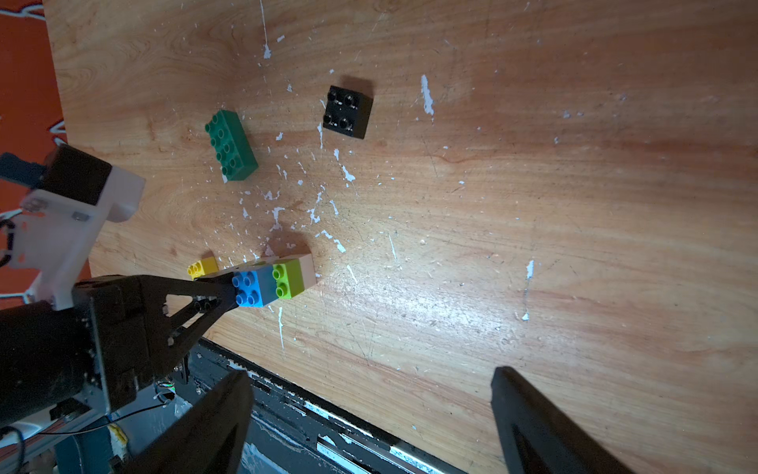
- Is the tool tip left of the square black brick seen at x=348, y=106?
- nope
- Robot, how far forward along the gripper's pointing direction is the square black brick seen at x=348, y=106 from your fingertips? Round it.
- 16 centimetres or so.
